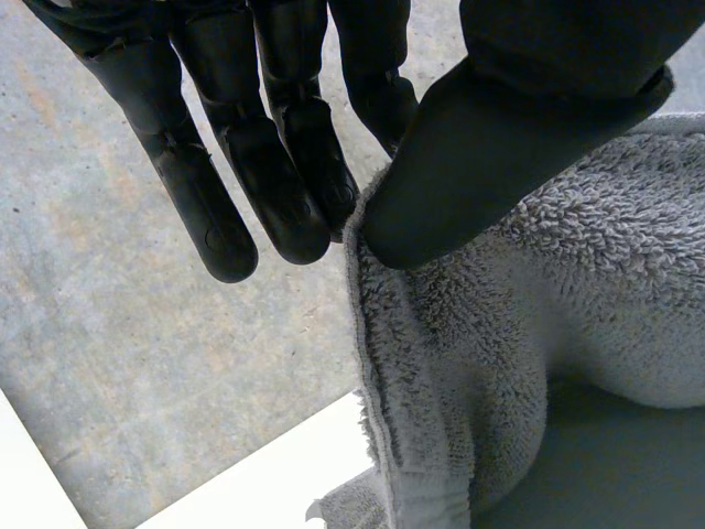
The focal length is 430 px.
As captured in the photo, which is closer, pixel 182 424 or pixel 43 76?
pixel 182 424

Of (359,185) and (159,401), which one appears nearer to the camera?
(159,401)

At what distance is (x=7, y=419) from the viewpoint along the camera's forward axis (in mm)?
577

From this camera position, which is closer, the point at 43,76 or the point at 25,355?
the point at 25,355

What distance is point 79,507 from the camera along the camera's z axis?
56.1 cm

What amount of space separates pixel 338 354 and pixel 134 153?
449 mm

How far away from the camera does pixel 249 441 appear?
0.590 metres

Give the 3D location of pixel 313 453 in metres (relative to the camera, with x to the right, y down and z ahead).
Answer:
(-0.055, 0.254, 0.590)

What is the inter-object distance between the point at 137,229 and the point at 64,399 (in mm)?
257

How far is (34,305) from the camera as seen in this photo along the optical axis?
2.021 ft

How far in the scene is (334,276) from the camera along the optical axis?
65.5 cm

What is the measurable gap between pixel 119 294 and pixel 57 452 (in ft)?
0.728

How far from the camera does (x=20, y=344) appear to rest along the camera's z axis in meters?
0.602

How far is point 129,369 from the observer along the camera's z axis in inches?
23.73

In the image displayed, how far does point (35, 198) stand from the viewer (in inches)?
25.65

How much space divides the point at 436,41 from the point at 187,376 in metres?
0.695

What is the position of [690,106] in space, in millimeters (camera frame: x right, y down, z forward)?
(604, -291, 769)

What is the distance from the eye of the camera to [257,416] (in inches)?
23.55

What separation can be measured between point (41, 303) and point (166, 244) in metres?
0.192

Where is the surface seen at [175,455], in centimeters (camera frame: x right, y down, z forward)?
(-24.0, 25.3, 58.0)

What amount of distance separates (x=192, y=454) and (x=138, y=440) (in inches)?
2.99
